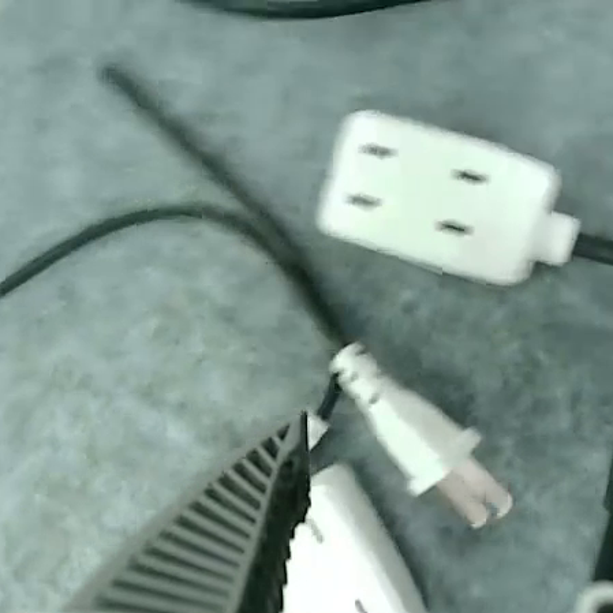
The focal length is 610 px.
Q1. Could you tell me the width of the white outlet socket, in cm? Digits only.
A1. 3.0

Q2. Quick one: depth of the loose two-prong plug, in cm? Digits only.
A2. 14.0

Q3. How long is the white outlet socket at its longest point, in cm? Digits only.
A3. 5.9

